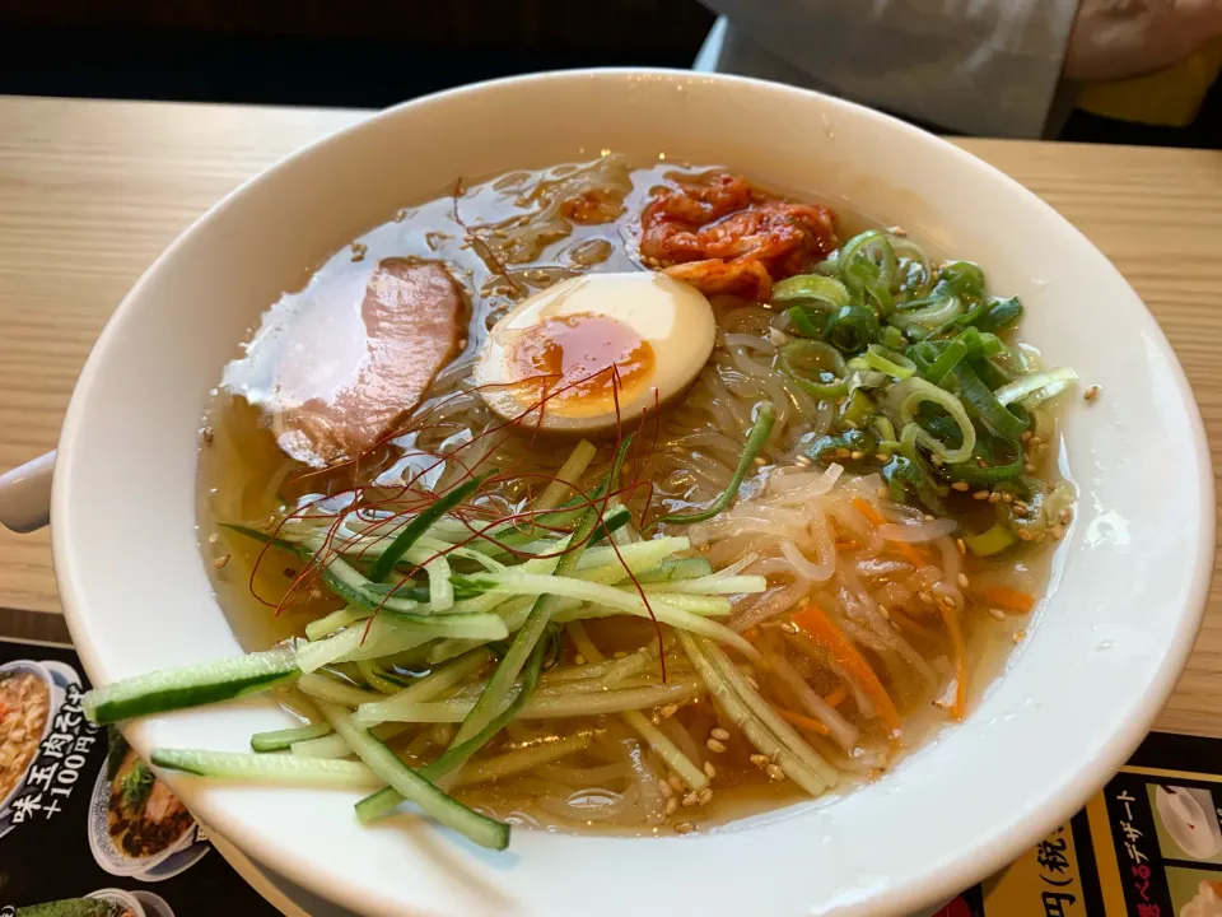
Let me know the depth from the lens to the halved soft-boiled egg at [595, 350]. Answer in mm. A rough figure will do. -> Around 244 millimeters.
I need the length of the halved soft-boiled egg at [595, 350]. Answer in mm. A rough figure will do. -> Around 52 millimeters.
